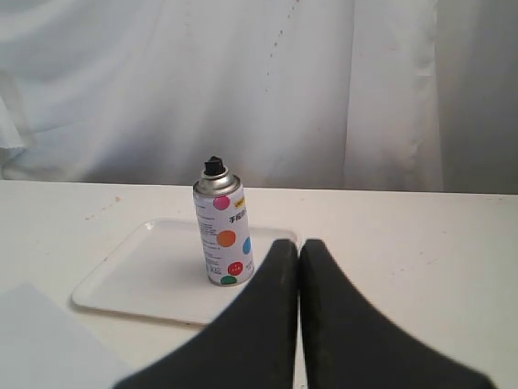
Q1. which is deeper the paper or the white rimmed tray
[a] the white rimmed tray
[b] the paper
A1. [a] the white rimmed tray

Q2. Measure the paper near 56,367 to the black nozzle near 214,166, straight line.
[a] 0.267 metres
[b] 0.150 metres
A2. [a] 0.267 metres

Q3. Is the spray can's width bigger than 0.12 metres?
[a] Yes
[b] No
A3. [b] No

Q4. Report the longest visible dimension of the spray can.
[a] 0.315 metres
[b] 0.164 metres
A4. [b] 0.164 metres

Q5. What depth would a depth sensor at the camera report for the black nozzle near 214,166?
[a] 0.253 metres
[b] 0.523 metres
A5. [b] 0.523 metres

